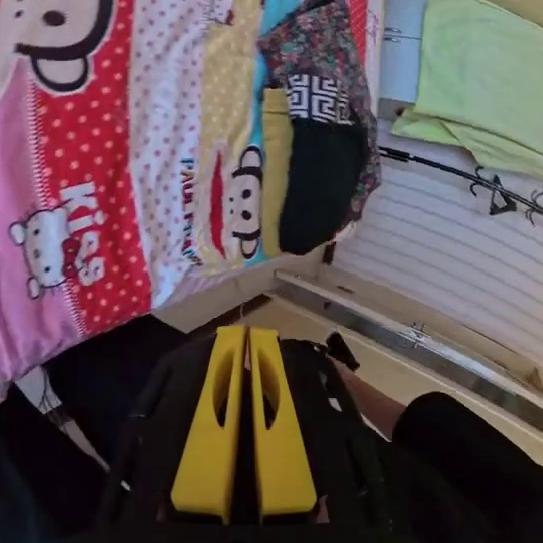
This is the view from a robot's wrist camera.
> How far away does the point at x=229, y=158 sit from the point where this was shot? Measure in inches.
Around 16.3in
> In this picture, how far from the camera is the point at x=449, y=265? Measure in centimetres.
Around 192.5cm
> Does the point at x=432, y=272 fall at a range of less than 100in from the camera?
Yes
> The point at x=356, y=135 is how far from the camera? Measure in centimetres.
Around 53.8cm
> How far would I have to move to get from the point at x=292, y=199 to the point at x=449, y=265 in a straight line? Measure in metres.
Around 1.909m
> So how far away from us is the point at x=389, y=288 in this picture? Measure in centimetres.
Around 235.1cm
